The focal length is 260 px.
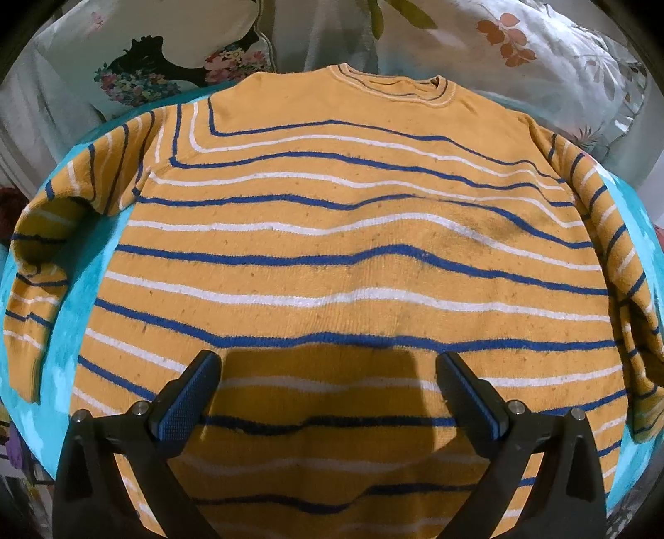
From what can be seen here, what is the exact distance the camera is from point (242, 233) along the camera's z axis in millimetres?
132

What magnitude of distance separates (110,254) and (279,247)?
0.463 feet

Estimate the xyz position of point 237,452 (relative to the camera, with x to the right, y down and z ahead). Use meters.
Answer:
(-0.038, 0.072, 0.082)

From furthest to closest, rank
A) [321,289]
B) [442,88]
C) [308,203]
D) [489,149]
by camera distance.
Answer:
1. [442,88]
2. [489,149]
3. [308,203]
4. [321,289]

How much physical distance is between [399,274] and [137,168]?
241 millimetres

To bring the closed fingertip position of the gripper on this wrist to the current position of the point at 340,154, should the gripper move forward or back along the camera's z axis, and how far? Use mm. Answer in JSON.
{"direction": "forward", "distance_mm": 27}

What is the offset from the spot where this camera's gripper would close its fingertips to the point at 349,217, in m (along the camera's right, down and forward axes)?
(0.011, -0.067, 0.004)

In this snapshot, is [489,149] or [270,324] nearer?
[270,324]

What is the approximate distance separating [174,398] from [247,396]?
0.033m

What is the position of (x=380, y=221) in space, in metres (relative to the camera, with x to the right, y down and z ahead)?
(0.026, -0.028, 0.122)

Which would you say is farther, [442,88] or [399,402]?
[442,88]

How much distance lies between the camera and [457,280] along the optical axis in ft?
0.396

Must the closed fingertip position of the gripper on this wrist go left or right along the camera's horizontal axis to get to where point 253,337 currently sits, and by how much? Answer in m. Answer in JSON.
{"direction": "left", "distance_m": 0.033}

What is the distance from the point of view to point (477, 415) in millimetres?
65

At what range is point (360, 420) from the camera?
0.298ft

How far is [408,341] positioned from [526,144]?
0.261 metres

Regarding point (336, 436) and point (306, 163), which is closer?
point (336, 436)

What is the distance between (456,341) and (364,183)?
10.5 centimetres

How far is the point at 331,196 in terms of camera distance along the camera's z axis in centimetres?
14.3

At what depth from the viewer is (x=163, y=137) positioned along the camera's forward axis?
0.191 m

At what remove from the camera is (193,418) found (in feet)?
0.237

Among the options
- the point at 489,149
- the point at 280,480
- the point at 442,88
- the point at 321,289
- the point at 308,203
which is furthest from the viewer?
the point at 442,88

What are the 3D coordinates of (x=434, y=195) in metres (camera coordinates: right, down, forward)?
(0.064, -0.050, 0.141)

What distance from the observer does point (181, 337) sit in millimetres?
108

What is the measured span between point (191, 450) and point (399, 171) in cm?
19.4

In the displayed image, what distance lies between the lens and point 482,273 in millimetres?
123

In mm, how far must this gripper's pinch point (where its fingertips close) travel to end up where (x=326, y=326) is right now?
30
